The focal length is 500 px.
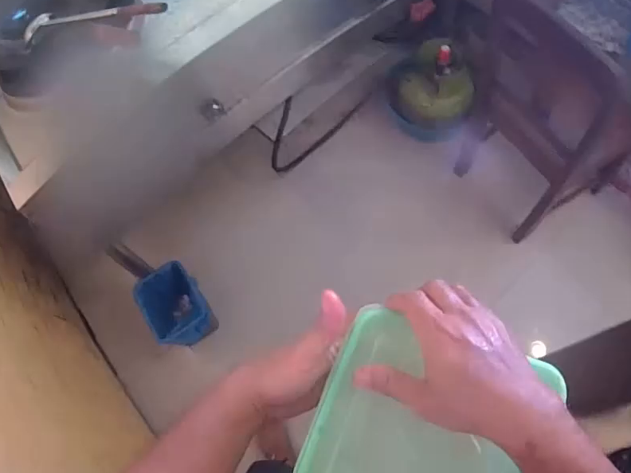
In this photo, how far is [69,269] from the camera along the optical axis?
1117 millimetres

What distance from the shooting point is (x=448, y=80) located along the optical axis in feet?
4.782

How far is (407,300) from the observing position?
36.2 cm

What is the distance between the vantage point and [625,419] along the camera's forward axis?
0.572 m

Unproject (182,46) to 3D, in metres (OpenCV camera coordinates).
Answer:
(-0.277, -0.395, 0.944)

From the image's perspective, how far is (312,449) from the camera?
34.8cm

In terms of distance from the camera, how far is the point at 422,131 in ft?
5.233

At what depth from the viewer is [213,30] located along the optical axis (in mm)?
948

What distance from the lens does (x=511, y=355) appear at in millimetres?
319

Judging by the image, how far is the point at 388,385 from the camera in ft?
1.143
